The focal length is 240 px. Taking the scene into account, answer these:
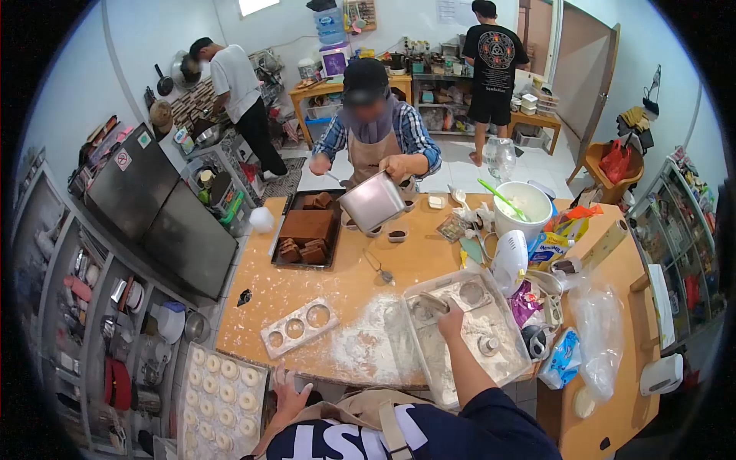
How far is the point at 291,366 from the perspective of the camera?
0.612m

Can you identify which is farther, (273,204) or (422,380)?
(273,204)

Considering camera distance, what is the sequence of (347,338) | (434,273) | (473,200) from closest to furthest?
(347,338)
(434,273)
(473,200)

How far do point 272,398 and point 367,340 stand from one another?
13.99 inches

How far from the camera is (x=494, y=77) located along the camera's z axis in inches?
50.35

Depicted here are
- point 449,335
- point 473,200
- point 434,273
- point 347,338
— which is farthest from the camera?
point 473,200

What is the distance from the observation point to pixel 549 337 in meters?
0.535

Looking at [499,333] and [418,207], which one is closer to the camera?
[499,333]

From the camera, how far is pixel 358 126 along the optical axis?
0.871m

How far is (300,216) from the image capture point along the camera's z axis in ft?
2.867

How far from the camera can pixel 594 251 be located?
20.79 inches

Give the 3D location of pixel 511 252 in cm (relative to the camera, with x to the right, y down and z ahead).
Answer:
(37.2, 3.6, 55.8)

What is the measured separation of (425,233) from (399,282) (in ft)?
0.671

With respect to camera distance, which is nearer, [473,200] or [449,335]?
[449,335]

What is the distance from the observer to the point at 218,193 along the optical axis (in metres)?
1.529

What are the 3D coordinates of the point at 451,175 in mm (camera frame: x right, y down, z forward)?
(695, -566, 1968)

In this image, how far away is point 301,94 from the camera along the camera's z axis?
1.857 m

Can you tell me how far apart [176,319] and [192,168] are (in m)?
1.201

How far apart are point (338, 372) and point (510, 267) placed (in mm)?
565

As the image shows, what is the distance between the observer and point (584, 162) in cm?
157.1

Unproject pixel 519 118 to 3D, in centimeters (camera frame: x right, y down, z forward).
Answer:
(149.2, -122.7, 183.9)

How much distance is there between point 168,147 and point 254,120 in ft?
2.653

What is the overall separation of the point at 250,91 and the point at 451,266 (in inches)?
73.48
